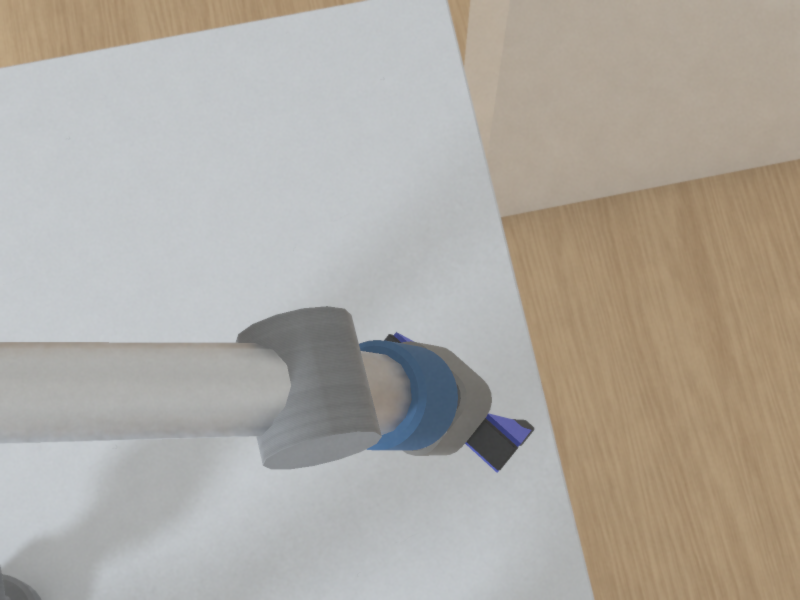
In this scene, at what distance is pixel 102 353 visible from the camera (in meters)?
0.59

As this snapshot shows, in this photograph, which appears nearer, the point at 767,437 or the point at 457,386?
the point at 457,386

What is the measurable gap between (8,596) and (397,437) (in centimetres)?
55.9

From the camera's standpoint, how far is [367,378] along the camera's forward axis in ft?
2.15

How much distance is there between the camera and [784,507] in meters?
1.97

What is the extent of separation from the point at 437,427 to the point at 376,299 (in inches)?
21.04

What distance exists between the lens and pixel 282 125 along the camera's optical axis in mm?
1302

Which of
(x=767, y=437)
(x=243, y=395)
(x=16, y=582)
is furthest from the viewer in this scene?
(x=767, y=437)

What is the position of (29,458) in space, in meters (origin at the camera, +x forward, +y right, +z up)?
(1.210, -0.304, -0.130)

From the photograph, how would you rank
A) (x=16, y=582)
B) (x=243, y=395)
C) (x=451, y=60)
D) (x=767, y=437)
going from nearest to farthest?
(x=243, y=395)
(x=16, y=582)
(x=451, y=60)
(x=767, y=437)

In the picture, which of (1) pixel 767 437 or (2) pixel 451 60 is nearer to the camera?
(2) pixel 451 60

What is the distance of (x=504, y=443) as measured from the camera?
77.3 centimetres

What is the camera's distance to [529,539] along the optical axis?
1.19 m

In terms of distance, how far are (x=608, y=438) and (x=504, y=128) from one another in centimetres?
47.0

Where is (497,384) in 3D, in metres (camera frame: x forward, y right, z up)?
(1.230, 0.081, -0.071)

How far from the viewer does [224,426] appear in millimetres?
609

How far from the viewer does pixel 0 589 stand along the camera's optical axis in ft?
3.54

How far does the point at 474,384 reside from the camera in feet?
2.48

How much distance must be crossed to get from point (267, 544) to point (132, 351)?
0.62m

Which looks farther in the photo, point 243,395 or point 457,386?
point 457,386

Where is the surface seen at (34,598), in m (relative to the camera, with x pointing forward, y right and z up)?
(1.145, -0.284, -0.232)

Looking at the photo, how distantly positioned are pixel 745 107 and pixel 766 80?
0.07 m
